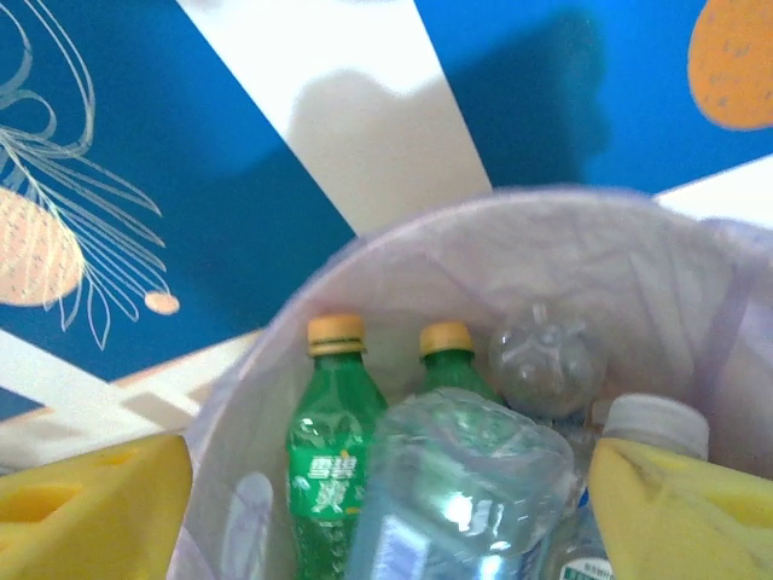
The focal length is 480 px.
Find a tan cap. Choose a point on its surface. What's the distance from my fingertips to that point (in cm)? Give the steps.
Where the fingertips would meet: at (390, 459), depth ≈ 9.4 cm
Tan cap: at (443, 335), depth ≈ 27.5 cm
Forward = object depth − fingertip depth = 27.5 − 9.4 = 18.1 cm
Right of the fingertips ≈ 3.3 cm
Down from the fingertips ≈ -0.7 cm
Distance = √(forward² + right² + down²) = √(18.1² + 3.3² + (-0.7)²) = 18.4 cm
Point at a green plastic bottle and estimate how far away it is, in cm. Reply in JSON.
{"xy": [342, 405], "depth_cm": 23.2}
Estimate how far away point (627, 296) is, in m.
0.237
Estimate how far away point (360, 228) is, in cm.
41.7
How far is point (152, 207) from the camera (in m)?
0.393
